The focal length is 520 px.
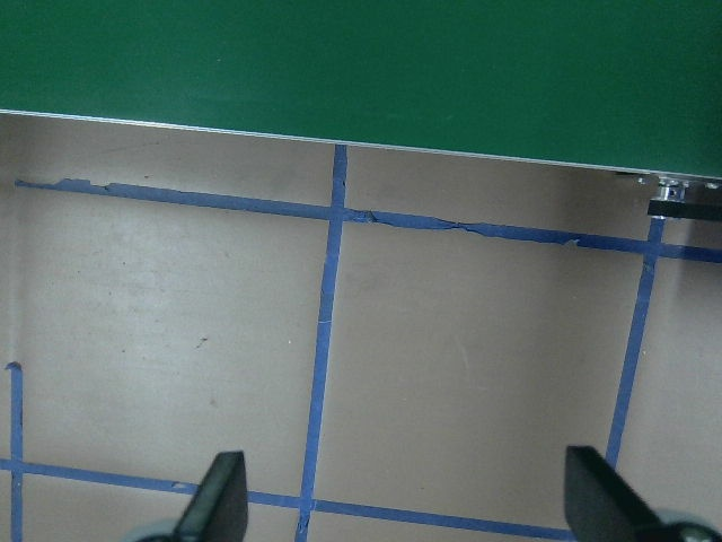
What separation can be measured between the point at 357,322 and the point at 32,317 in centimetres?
26.0

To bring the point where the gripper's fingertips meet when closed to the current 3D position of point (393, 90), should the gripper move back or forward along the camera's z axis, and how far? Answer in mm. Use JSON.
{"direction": "forward", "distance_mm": 155}

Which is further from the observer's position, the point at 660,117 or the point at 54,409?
the point at 54,409

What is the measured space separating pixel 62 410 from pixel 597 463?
1.416 feet

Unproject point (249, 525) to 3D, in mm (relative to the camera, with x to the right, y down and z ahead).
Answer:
(-95, 212, 438)

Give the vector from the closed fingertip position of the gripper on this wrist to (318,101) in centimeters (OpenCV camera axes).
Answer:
(-3.9, -16.0, 15.7)

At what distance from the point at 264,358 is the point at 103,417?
144 millimetres

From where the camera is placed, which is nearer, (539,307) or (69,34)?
(69,34)

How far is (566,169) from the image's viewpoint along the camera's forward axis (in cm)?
38.4

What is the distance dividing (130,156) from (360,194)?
0.176 meters

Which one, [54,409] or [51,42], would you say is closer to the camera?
[51,42]

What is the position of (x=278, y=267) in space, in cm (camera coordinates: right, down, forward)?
(-6.6, -0.3, 40.4)

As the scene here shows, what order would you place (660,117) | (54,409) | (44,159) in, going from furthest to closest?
(54,409)
(44,159)
(660,117)

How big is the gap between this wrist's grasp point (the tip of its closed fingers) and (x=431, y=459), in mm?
281

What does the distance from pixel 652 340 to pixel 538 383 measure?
9.2 cm

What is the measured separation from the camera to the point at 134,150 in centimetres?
39.6

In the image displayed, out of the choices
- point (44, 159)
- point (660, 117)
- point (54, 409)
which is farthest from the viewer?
point (54, 409)

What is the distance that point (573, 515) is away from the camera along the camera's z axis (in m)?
0.139

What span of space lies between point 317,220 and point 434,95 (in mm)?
132

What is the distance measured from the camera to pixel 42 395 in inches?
16.85

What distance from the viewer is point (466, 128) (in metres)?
0.315

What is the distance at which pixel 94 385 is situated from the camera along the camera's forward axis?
1.394 ft

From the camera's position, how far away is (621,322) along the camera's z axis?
1.311 ft

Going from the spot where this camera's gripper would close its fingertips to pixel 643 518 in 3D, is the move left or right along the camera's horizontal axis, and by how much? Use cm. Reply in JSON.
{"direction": "right", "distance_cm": 4.7}

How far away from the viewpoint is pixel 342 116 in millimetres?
318

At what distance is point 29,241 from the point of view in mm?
409

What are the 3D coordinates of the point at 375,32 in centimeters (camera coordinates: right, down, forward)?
(0.7, -14.2, 31.2)
